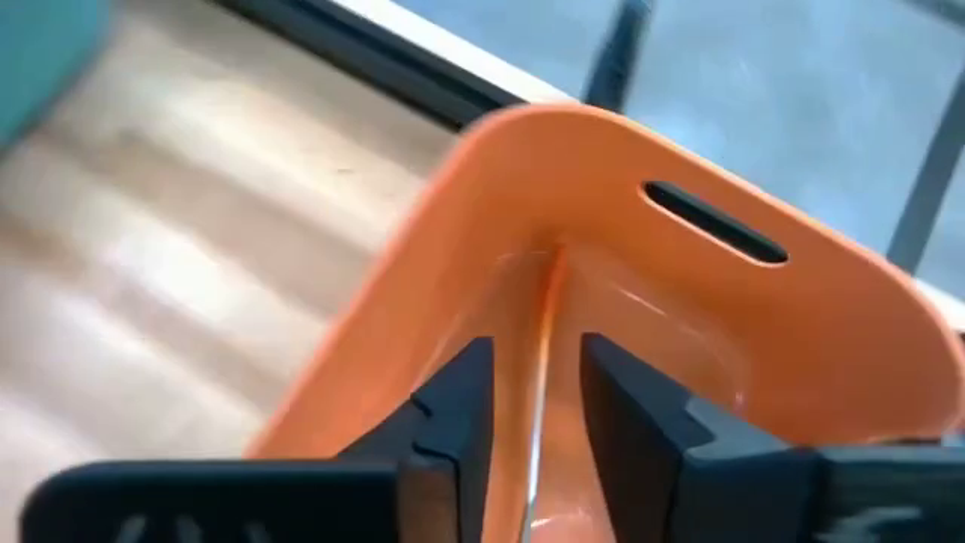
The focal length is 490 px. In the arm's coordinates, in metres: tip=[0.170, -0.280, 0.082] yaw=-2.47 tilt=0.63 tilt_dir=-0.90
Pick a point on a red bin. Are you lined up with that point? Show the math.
Red bin: at (709, 326)
Where the gripper would land if lowered straight down: (518, 379)
Error right in the image: about 0.077 m
Error up in the image: about 0.020 m
Image right, in the arm's axes = (cos(yaw), sin(yaw)) = (cos(-2.47), sin(-2.47)) = (-0.783, -0.622)
Image up, in the arm's axes = (-sin(yaw), cos(yaw)) = (0.622, -0.783)
Move = error right * image right + error up * image up = 0.077 * (-0.783, -0.622) + 0.020 * (0.622, -0.783) = (-0.048, -0.064) m
Target = tip + move = (0.170, -0.280) + (-0.048, -0.064) = (0.122, -0.344) m
Length of the move = sqrt((-0.048)^2 + (-0.064)^2) = 0.080 m
Lined up (within 0.02 m)? 0.080 >= 0.02, so no
